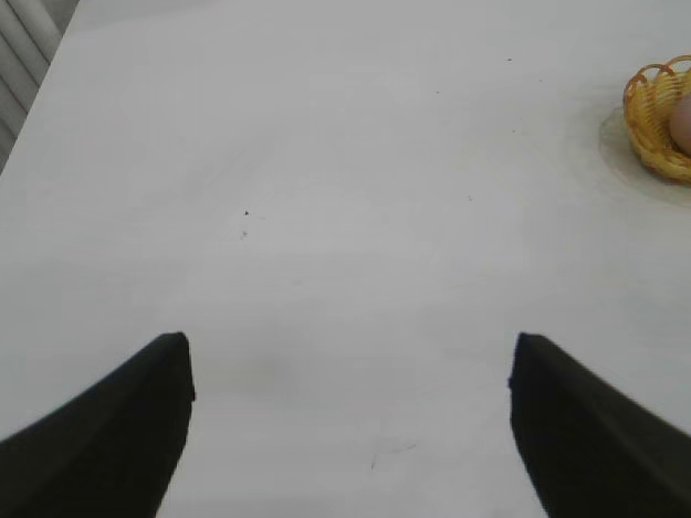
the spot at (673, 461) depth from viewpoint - 77 millimeters.
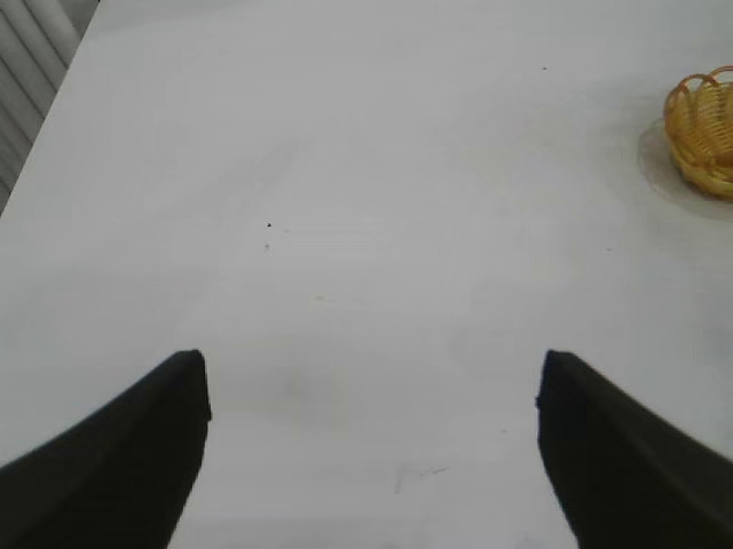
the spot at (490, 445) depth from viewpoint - 338 millimeters.
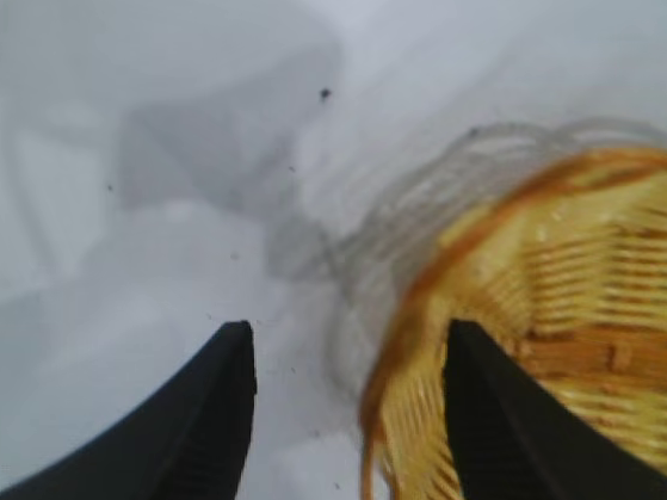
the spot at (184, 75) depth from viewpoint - 159 millimeters.
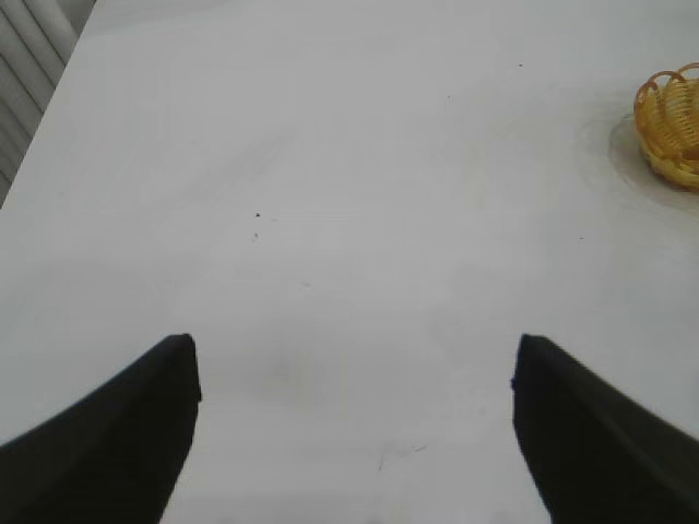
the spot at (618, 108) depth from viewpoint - 498 millimeters.
